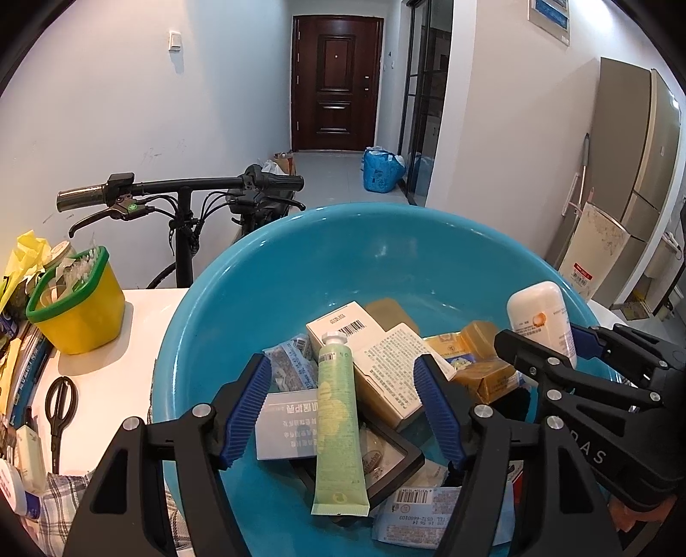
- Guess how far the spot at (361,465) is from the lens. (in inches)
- about 4.9 inches
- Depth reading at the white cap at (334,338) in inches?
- about 6.9 inches
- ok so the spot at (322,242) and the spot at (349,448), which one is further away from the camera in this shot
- the spot at (322,242)
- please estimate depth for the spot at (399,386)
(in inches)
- about 6.3 inches
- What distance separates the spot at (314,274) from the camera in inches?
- about 9.7 inches
